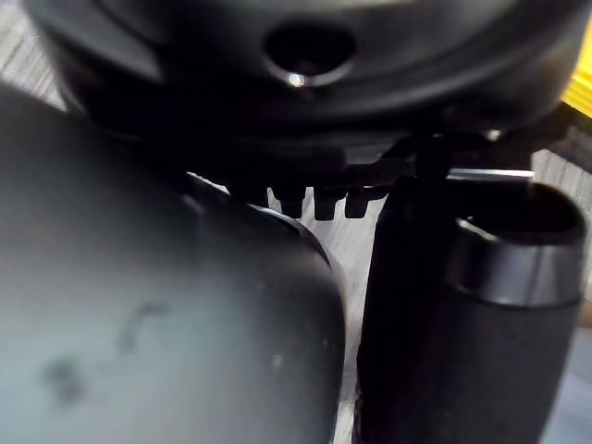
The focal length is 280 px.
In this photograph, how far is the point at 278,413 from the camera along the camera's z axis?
0.06 metres

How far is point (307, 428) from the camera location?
0.237 feet

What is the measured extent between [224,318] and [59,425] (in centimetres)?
2.9

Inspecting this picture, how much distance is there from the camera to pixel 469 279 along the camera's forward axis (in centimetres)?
4.6

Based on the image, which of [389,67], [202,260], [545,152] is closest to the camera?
[389,67]

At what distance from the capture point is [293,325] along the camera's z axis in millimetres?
77

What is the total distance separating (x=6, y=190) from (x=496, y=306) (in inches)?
3.12

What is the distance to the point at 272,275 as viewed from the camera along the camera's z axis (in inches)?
3.10

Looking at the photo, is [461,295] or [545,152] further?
[545,152]

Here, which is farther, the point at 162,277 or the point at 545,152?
the point at 545,152

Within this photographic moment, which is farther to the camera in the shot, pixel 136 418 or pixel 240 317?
pixel 240 317

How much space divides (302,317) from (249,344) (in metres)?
0.02

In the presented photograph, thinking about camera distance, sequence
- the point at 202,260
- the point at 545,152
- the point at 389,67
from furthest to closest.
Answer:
1. the point at 545,152
2. the point at 202,260
3. the point at 389,67

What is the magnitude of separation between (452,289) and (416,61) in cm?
3.7

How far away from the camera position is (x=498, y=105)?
0.152 feet

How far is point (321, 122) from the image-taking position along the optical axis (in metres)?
0.05

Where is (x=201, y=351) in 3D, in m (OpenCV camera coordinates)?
(-0.021, 0.022, 0.053)

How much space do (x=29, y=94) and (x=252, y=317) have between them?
0.06 meters

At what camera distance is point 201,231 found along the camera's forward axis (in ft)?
0.22

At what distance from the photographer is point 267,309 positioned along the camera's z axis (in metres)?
0.07

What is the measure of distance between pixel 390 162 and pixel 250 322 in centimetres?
5.1

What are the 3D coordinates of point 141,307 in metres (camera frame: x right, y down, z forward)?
(-0.029, 0.012, 0.048)

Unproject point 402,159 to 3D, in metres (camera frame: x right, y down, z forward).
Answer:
(0.022, -0.018, 0.064)
